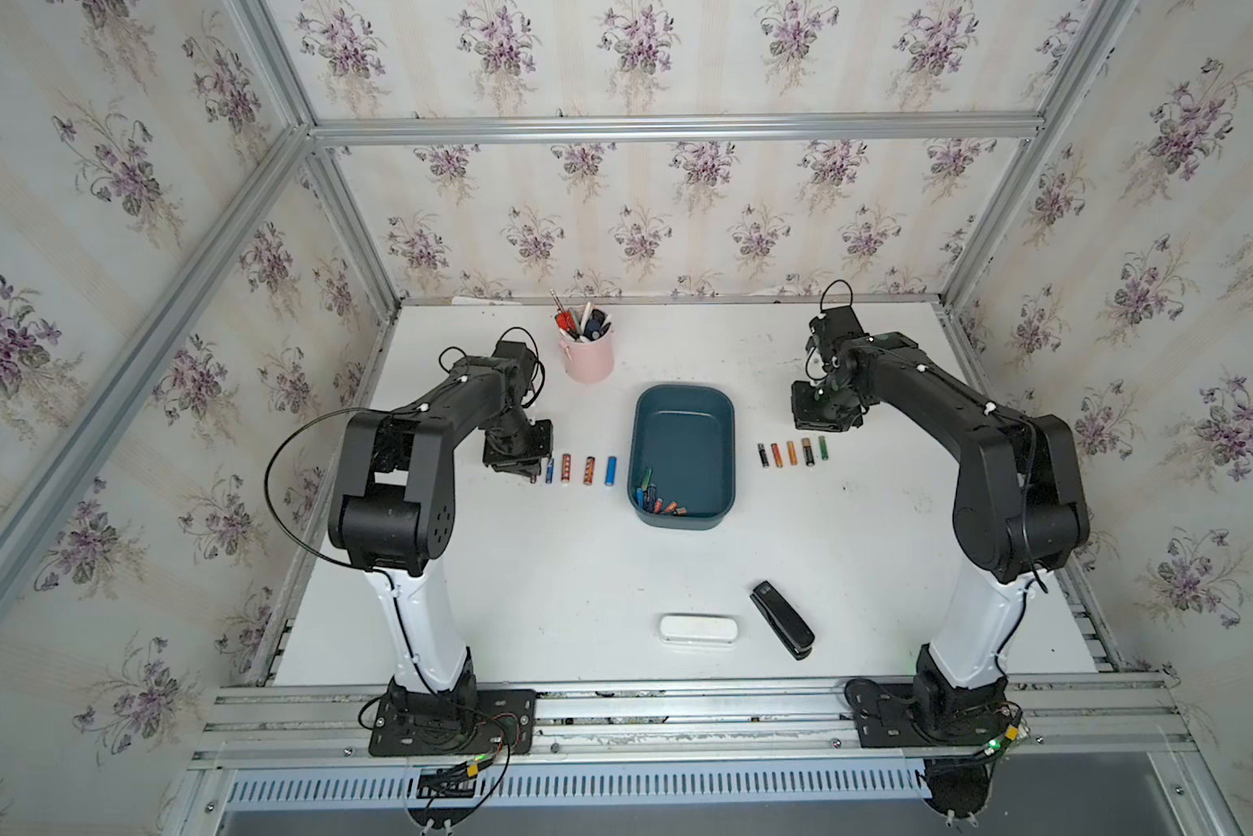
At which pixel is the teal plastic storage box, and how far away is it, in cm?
(690, 445), 100.0 cm
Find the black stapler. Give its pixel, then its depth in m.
(792, 631), 0.786 m
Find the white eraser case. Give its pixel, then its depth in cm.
(670, 627), 79.8 cm
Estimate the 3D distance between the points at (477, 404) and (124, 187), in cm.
45.3
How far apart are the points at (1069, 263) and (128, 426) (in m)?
1.282
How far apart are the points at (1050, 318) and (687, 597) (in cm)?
76.9
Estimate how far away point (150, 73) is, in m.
0.679
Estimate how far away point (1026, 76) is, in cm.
93.5
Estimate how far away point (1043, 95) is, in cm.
94.5
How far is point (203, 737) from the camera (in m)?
0.739
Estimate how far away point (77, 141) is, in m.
0.594
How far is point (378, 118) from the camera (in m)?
0.958
